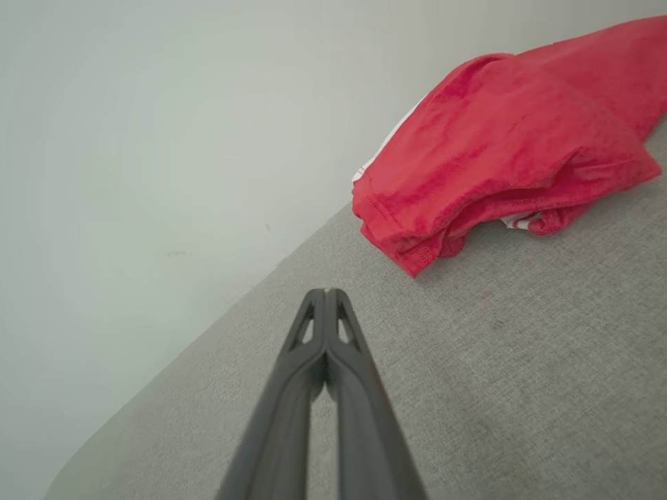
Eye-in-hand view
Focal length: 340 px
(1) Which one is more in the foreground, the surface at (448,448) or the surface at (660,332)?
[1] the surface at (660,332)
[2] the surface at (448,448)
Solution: 1
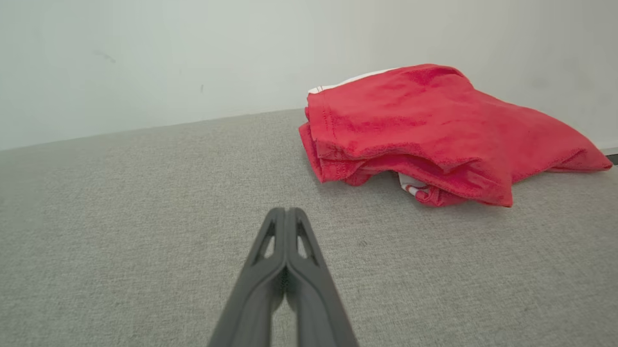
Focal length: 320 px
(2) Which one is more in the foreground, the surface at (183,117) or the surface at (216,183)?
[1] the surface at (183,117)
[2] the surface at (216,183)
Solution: 2
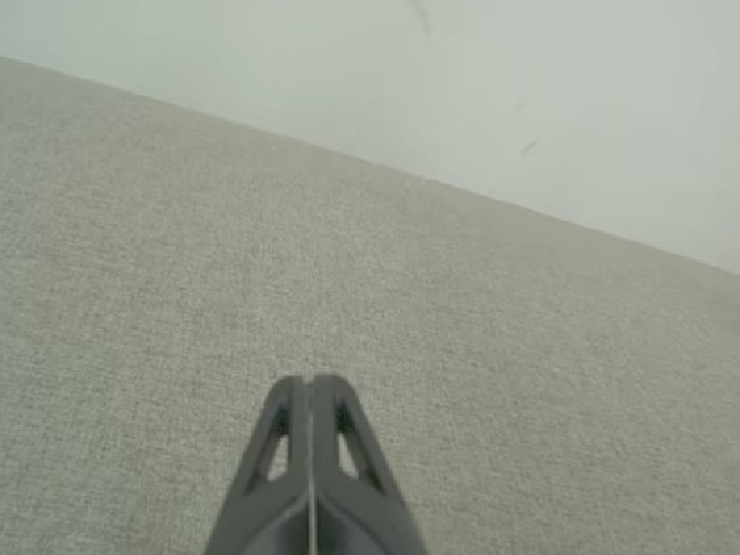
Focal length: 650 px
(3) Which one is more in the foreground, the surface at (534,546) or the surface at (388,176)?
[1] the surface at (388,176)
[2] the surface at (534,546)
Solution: 2
